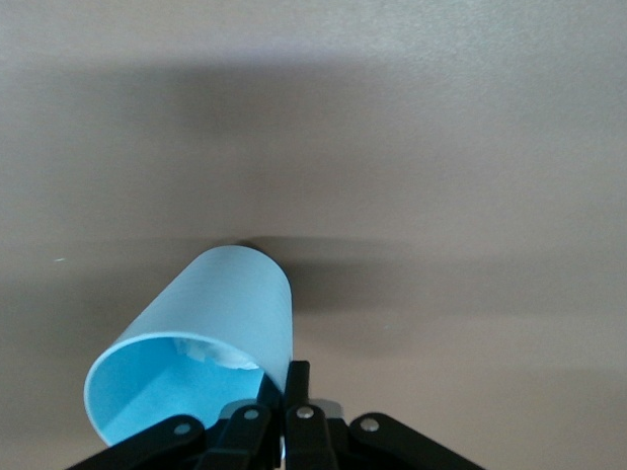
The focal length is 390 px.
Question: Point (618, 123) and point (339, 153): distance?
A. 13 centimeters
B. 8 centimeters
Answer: A

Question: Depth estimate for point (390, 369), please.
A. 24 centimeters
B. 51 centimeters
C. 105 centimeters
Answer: A

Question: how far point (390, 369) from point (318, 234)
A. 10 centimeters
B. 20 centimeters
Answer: A

